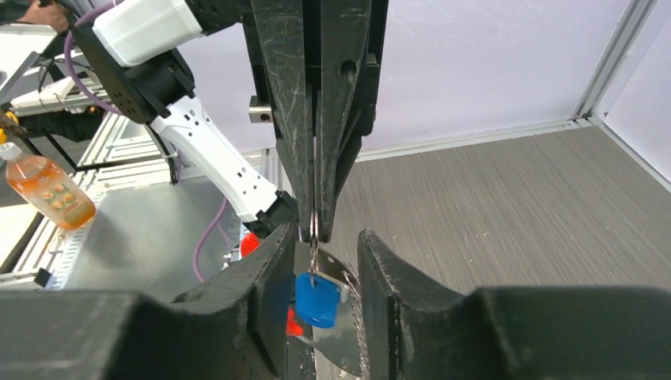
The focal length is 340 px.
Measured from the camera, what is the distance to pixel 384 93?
764 mm

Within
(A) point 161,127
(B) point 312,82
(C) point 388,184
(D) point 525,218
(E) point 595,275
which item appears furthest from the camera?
(C) point 388,184

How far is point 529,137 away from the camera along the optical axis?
30.85 inches

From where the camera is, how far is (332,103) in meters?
0.156

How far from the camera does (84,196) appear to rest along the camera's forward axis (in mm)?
717

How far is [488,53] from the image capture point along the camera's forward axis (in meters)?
0.720

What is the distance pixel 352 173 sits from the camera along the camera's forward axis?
30.07 inches

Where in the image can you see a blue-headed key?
(316,299)

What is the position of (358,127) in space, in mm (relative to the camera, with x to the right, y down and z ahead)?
(16, -39, 204)

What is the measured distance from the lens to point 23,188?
0.623m

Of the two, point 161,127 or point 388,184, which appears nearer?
point 161,127

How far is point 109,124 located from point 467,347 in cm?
119.6

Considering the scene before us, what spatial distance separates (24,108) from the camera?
42.67 inches

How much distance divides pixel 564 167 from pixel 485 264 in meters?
0.315

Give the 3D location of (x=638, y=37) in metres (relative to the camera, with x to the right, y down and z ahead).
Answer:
(0.625, -0.318, 0.690)

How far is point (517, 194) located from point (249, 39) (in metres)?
0.658

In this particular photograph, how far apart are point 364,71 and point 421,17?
1.871 feet

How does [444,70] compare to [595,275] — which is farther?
[444,70]

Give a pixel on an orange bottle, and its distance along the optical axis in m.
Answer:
[48,191], 0.645 m
